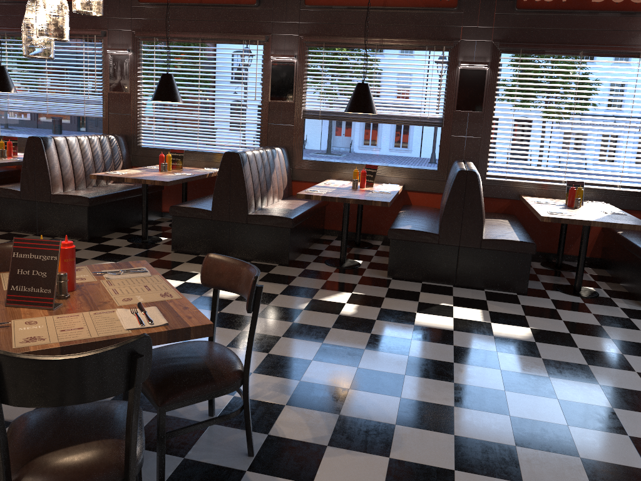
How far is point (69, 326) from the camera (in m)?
1.963
